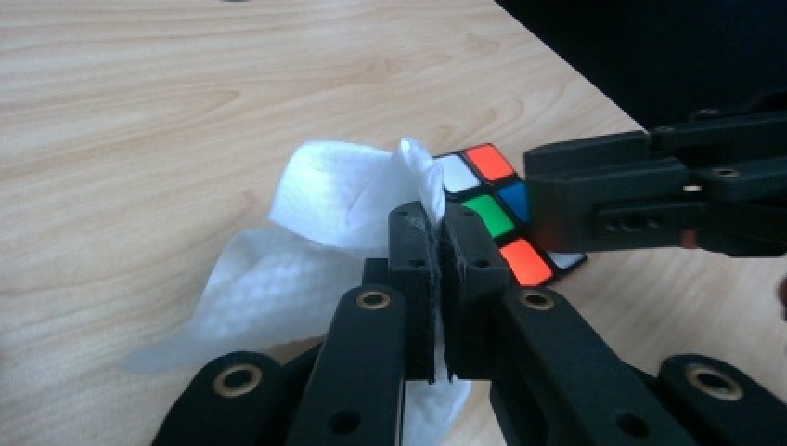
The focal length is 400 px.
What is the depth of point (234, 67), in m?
0.214
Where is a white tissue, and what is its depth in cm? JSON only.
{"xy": [288, 268], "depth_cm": 11.7}
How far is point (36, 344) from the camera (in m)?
0.118
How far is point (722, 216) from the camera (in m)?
0.097
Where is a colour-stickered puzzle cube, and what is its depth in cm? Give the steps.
Position in the image: (485, 184)
Edge pixels: (455, 152), (557, 275)
Apparent span = √((557 − 455)² + (275 − 152)²) = 160 px
True span ≈ 5.3 cm
Distance from the camera = focal length × true span / apparent span = 400 × 5.3 / 160 = 13.2 cm
